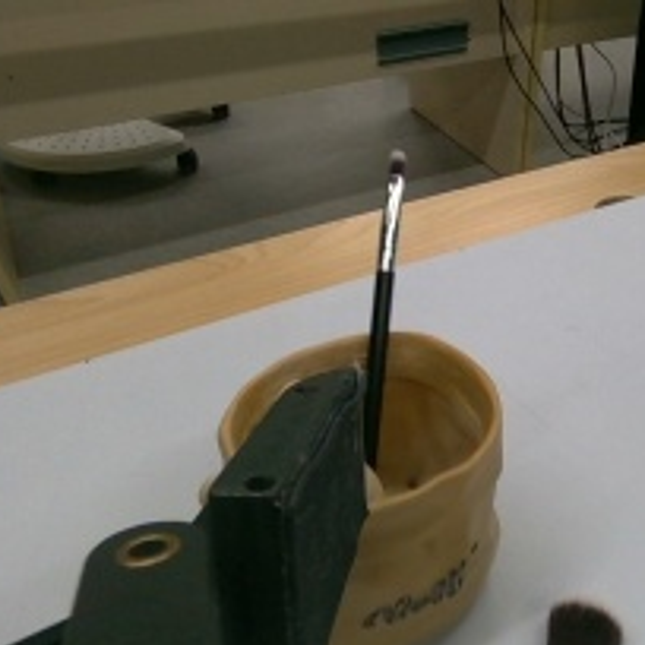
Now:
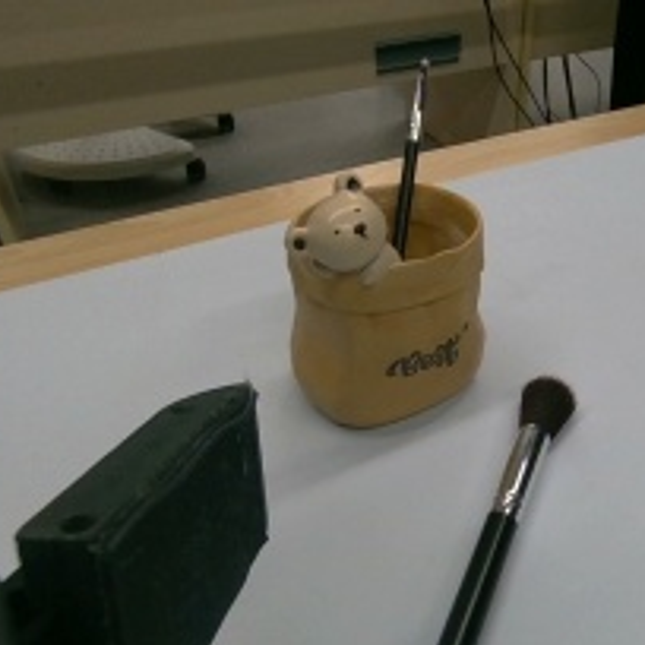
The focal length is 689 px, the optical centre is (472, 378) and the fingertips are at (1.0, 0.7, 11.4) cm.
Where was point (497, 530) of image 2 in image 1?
out of view
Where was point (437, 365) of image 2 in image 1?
[434, 602]
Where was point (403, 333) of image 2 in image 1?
[388, 581]
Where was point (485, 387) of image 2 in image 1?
[500, 593]
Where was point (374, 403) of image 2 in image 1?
out of view
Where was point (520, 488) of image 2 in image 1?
out of view
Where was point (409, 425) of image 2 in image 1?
out of view
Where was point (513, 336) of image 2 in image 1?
[536, 498]
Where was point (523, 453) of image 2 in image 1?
out of view
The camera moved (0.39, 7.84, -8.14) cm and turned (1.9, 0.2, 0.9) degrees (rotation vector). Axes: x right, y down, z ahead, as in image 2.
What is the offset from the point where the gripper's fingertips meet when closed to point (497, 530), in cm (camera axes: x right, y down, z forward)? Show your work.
In image 1: out of view, so can't triangulate
Estimated depth ≈ 24.2 cm
Right of the camera = (x - centre x) * depth / focal length = (497 - 472) * 24.2 / 689 = 0.9 cm
Down from the camera = (y - centre y) * depth / focal length = (530 - 378) * 24.2 / 689 = 5.3 cm
From the fingertips = (right, down, depth) - fingertips = (0.9, 5.3, 24.2) - (1.0, 0.7, 11.4) = (-0.1, 4.6, 12.8) cm
Between the fingers? no
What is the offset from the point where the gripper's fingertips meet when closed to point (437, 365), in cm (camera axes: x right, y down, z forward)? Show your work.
In image 1: (434, 602)
Lens distortion: small
Corrected for the turn = (434, 602) rotated by (-1.9, -0.2, -0.9) degrees = (435, 628)
Shift in y = 628 - 365 = 263 px
Pixels from centre = 628 - 378 = 250 px
Depth = (focal length * move down - pixels from centre * move ahead) / shift = (689 * 7.84 - 250 * (-8.14)) / 263 = (5401.76 - (-2035)) / 263 = 7436.76 / 263 = 28.3 cm
Right of the camera = (x - centre x) * depth / focal length = (437 - 472) * 28.3 / 689 = -1.4 cm
Down from the camera = (y - centre y) * depth / focal length = (365 - 378) * 28.3 / 689 = -0.5 cm
From the fingertips = (right, down, depth) - fingertips = (-1.4, -0.5, 28.3) - (1.0, 0.7, 11.4) = (-2.4, -1.2, 16.9) cm
Between the fingers? no
